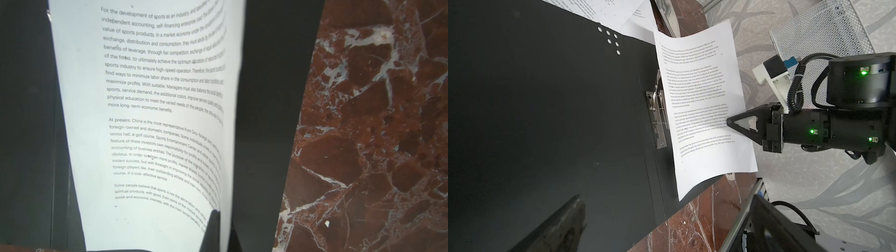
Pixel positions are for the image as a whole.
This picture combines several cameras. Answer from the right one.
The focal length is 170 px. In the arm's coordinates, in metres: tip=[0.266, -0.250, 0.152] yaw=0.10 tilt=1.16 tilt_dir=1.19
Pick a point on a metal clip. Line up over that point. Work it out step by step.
Metal clip: at (658, 115)
Spot straight below the gripper: (569, 205)
Offset right in the picture ≈ 0.119 m
Offset up in the picture ≈ 0.138 m
Picture right, in the arm's axes = (cos(yaw), sin(yaw)) = (cos(0.10), sin(0.10)) = (0.995, 0.100)
Picture up, in the arm's axes = (-sin(yaw), cos(yaw)) = (-0.100, 0.995)
Move = offset right × picture right + offset up × picture up = 0.119 × (0.995, 0.100) + 0.138 × (-0.100, 0.995) = (0.105, 0.149) m
New position = tip + move = (0.266, -0.250) + (0.105, 0.149) = (0.371, -0.101) m
Length of the move = √(0.105² + 0.149²) = 0.182 m
Lined up to begin with (within 0.02 m)? 0.182 ≥ 0.02, so no
